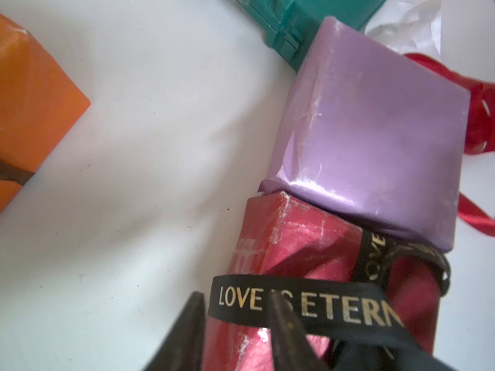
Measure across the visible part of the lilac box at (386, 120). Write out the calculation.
Physical size ≈ 13.2 cm
Opposite edges: (354, 220), (407, 59)
Apparent size = √((407 − 354)² + (220 − 59)²) = 169 px
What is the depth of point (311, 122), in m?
0.14
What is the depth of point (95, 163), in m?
0.18
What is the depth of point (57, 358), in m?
0.16
